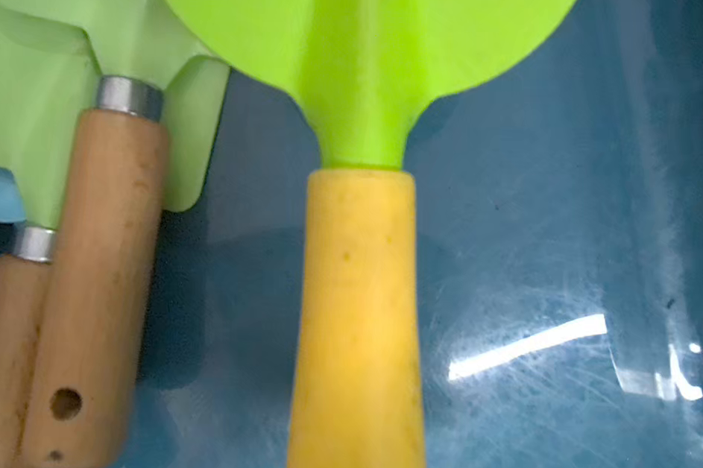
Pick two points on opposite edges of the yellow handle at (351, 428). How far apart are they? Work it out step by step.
Actual size ≈ 2.0 cm
Edges: (289, 428), (422, 429)
Size in the image = √((422 - 289)² + (429 - 428)²) = 133 px
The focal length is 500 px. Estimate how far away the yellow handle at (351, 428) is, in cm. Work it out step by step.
Depth = focal length · actual size / size in the image = 500 · 2.0 / 133 = 7.5 cm
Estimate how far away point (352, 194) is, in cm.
7.3
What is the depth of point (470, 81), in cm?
8.1
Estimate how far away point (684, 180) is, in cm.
12.8
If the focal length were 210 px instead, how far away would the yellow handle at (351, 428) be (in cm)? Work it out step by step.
Depth = focal length · actual size / size in the image = 210 · 2.0 / 133 = 3.2 cm
